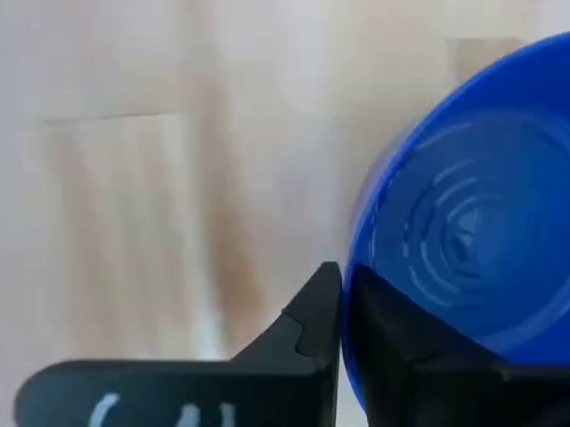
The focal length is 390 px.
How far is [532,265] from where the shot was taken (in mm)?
127

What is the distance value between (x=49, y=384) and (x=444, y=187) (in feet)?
0.365

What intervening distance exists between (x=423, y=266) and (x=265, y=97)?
0.072 meters

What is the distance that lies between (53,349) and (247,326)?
5.2 cm

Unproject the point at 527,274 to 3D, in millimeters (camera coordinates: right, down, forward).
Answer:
(84, 21, 128)

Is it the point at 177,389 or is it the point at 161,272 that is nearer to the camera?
the point at 177,389

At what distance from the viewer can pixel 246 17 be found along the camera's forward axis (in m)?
0.108

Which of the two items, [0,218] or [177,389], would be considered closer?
[177,389]

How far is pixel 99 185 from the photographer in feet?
0.348

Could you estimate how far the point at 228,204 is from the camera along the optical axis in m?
0.112

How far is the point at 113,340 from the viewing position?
0.111 meters

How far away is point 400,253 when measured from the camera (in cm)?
12.0

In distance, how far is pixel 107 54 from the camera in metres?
0.103

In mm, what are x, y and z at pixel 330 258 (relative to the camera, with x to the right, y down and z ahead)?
(14, 14, 119)

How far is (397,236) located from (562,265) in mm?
63

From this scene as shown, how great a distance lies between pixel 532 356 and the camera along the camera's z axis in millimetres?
126

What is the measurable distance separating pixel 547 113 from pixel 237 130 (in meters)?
0.093

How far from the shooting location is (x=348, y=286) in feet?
0.302

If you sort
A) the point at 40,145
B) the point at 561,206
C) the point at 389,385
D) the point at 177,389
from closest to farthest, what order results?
the point at 177,389
the point at 389,385
the point at 40,145
the point at 561,206

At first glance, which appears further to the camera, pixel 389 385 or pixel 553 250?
pixel 553 250

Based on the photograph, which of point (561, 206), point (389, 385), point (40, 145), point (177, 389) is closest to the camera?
point (177, 389)

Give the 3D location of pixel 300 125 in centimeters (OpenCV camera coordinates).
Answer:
(0.5, -2.6, 11.3)
